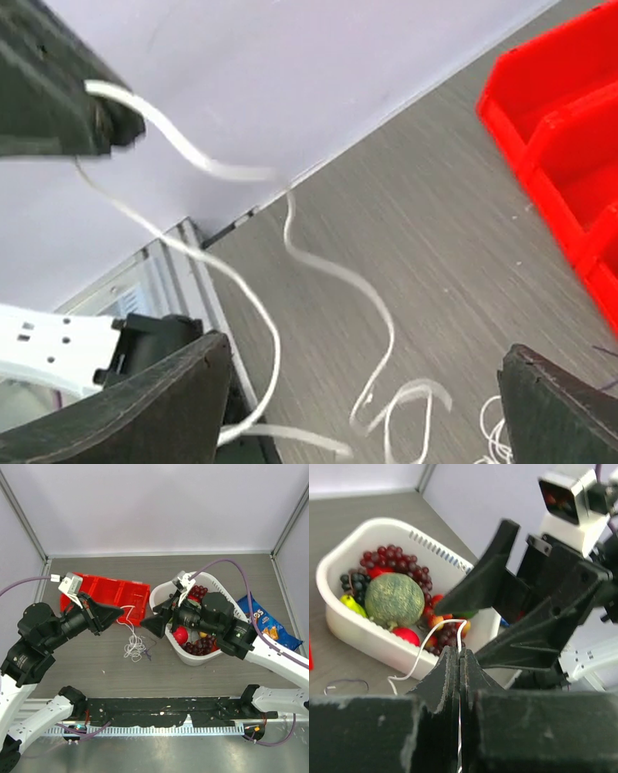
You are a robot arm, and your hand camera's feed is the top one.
| the small coil located at (x=493, y=463) lateral side relative to the gripper | Right. |
| forward gap from fingertips along the gripper's pointing direction to the small coil located at (x=493, y=463) | 9.0 centimetres. |
